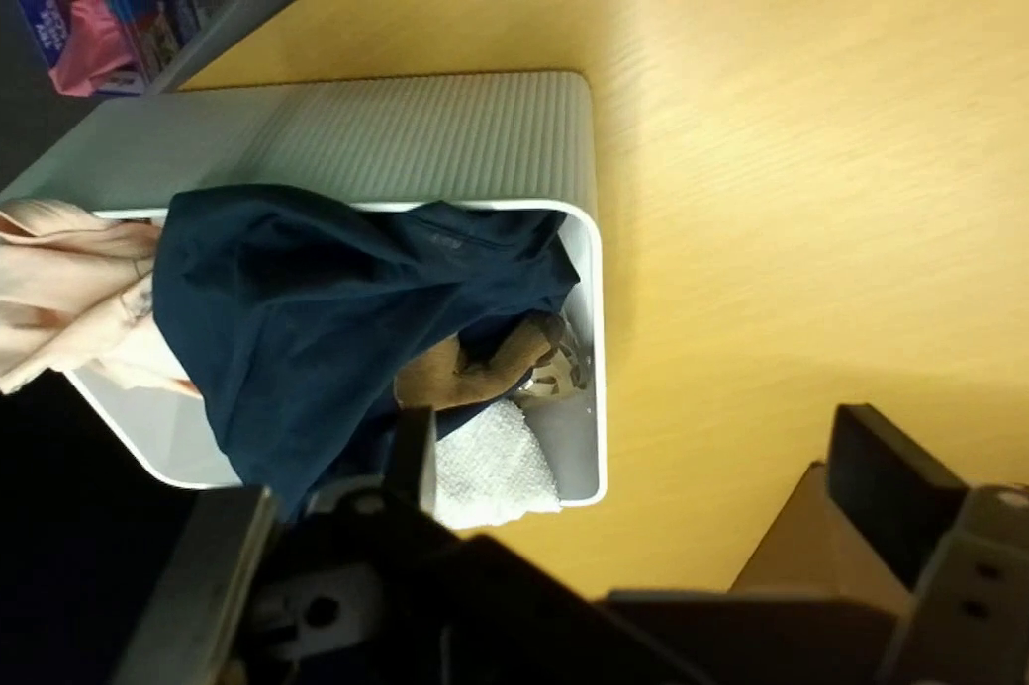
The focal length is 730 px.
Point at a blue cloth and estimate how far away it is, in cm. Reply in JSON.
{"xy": [312, 290], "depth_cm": 35.8}
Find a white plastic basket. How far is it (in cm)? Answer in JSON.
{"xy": [474, 141], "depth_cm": 40.2}
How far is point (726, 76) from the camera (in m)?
0.461
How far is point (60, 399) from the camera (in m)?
1.925
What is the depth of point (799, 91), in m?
0.464
